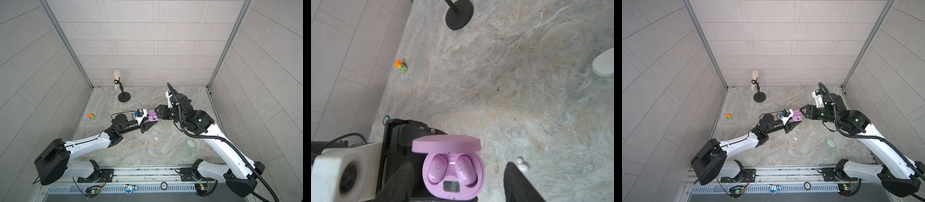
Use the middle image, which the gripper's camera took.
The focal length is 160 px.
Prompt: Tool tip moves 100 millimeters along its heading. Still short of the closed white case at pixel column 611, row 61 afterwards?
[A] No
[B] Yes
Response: B

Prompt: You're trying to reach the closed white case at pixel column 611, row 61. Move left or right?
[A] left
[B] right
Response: B

